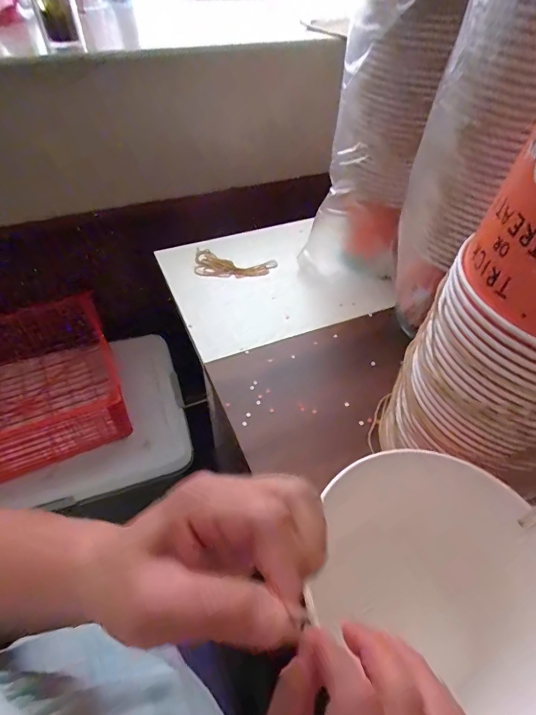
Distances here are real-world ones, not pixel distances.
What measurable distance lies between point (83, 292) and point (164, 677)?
42.8cm

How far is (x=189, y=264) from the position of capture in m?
0.69

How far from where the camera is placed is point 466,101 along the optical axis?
0.36 m

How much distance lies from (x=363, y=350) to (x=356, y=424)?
0.12 metres

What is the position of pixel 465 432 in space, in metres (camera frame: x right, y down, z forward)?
(0.163, 0.062, 0.332)

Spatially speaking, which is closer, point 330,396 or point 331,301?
point 330,396

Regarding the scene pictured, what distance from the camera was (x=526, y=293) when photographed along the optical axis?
0.24m

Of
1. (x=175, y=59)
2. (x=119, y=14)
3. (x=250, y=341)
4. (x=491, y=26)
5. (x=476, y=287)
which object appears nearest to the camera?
(x=476, y=287)

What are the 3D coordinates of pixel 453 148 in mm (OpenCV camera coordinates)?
(183, -206, 394)

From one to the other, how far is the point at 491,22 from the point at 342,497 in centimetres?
39.5

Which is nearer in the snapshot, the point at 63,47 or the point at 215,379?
the point at 215,379

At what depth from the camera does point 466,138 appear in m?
0.38

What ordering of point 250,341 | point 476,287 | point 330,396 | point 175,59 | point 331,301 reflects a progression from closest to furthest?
point 476,287 < point 330,396 < point 250,341 < point 331,301 < point 175,59

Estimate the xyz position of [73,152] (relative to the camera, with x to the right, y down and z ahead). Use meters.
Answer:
(-0.303, -0.320, 0.624)

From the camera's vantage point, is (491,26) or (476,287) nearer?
(476,287)

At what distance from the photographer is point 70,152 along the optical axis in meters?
0.63

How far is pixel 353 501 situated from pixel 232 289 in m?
0.41

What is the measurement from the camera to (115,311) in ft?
1.85

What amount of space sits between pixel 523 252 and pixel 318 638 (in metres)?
0.25

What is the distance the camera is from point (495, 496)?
278 millimetres

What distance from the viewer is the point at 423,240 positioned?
1.576ft

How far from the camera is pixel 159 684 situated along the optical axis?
13.67 inches

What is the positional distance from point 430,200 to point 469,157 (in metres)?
0.06
